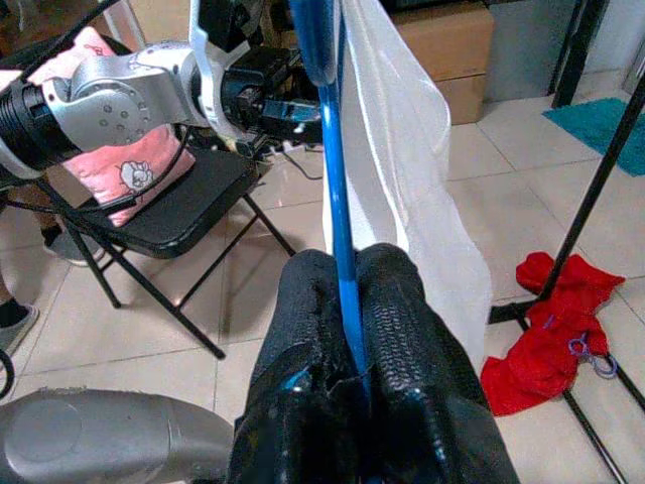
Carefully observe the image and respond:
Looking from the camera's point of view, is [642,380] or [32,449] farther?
[642,380]

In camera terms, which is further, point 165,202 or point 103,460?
point 165,202

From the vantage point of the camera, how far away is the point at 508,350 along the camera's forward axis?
0.95 metres

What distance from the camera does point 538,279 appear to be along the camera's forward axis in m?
1.02

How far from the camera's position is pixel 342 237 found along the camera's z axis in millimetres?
69

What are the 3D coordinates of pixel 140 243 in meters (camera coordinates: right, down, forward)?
(-0.402, 0.015, 0.891)

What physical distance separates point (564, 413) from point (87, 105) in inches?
39.46

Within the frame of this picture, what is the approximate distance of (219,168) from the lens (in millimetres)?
1026

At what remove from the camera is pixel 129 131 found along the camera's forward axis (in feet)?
0.96

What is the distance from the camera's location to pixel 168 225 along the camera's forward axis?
0.91 meters

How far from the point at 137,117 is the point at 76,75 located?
52mm

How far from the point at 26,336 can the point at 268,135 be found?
130.8 cm

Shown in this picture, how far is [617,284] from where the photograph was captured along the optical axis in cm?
97.4

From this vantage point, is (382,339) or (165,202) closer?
(382,339)

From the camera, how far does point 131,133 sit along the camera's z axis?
295 mm

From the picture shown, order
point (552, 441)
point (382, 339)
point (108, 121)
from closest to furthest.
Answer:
point (382, 339), point (108, 121), point (552, 441)

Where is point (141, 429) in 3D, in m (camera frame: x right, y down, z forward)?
(-0.164, 0.173, 0.363)

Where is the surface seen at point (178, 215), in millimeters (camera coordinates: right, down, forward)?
(-330, -48, 925)

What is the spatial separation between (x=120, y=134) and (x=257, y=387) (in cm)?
28.7

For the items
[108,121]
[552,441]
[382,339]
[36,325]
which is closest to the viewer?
[382,339]

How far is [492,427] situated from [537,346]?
3.214 ft

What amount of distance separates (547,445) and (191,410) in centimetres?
75.0

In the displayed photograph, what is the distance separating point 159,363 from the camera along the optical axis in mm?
1063
